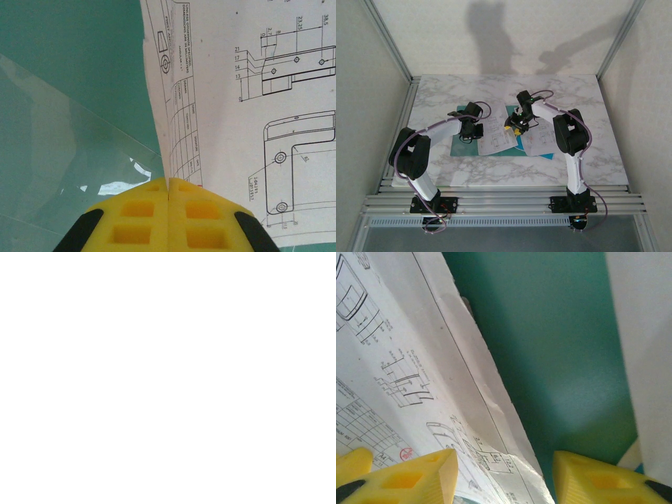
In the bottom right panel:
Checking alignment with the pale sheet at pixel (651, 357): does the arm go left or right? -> right
